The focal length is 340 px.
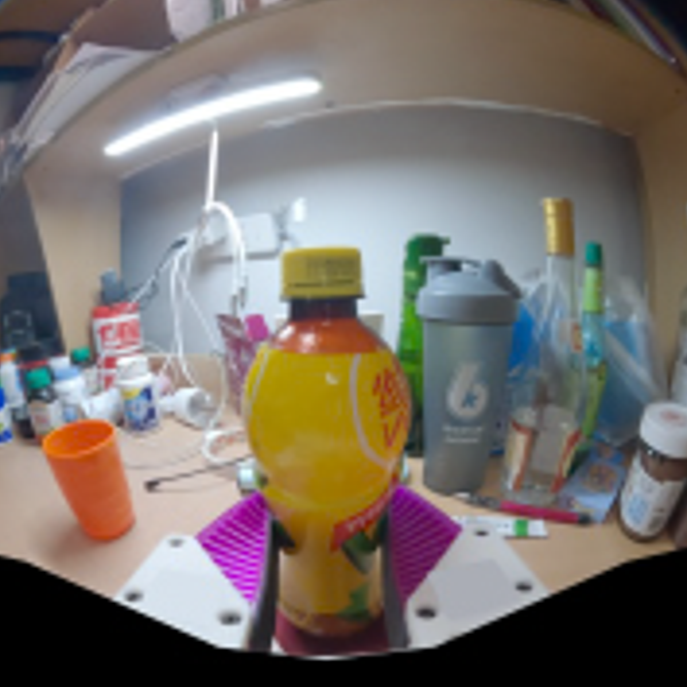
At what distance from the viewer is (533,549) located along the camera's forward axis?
0.663 ft

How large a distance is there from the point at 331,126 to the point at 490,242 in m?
0.352

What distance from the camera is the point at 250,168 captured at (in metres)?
0.590

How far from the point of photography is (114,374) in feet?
1.631

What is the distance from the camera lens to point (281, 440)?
87mm

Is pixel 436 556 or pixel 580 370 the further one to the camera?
pixel 580 370

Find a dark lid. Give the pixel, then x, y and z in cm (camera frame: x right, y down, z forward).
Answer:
(467, 281), at (10.1, -5.1, 26.1)

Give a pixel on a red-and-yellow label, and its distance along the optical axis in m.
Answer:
(331, 444), 0.085 m

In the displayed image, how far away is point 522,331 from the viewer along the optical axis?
33.1cm

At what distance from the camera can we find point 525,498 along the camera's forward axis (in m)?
0.255

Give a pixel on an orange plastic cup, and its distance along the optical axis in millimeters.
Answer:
(87, 475), 189 millimeters

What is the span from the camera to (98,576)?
157 millimetres

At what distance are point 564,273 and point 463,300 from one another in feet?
0.325

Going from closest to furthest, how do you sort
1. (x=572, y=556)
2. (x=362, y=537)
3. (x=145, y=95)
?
(x=362, y=537)
(x=572, y=556)
(x=145, y=95)

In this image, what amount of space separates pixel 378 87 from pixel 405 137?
190 millimetres

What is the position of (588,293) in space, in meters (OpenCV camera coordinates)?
(0.251, -0.053, 0.276)

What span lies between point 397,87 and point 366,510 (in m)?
0.442

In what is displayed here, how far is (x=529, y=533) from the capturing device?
0.218 metres

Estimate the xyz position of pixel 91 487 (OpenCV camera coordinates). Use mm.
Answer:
(-197, 112, 192)

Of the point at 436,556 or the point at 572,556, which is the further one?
the point at 572,556

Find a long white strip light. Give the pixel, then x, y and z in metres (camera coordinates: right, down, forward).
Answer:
[215, 106], at (-0.137, -0.263, 0.284)

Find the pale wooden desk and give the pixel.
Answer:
[9, 541]
